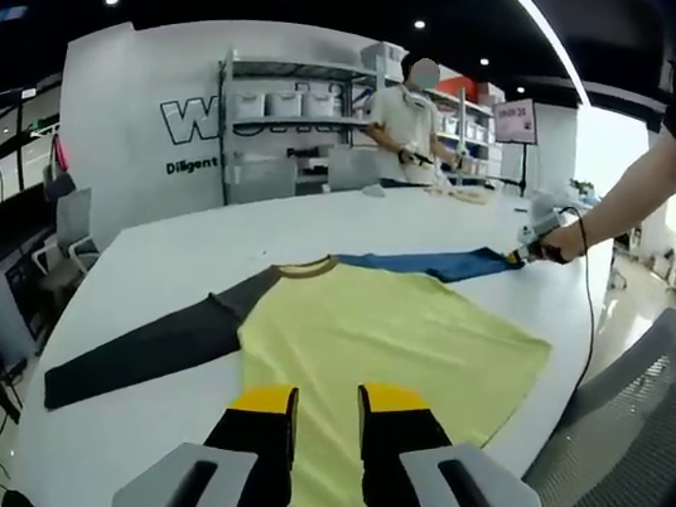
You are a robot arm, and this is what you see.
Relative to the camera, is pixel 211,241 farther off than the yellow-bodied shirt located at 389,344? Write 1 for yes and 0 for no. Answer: 1
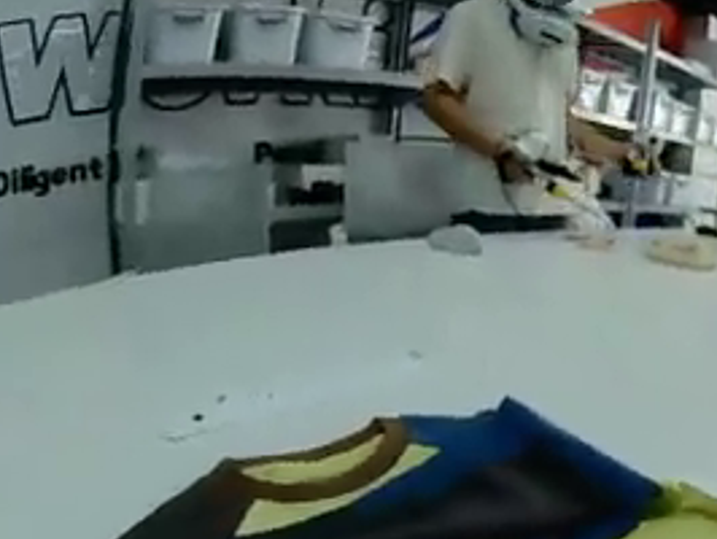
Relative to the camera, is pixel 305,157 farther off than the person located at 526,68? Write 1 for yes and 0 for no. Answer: 1
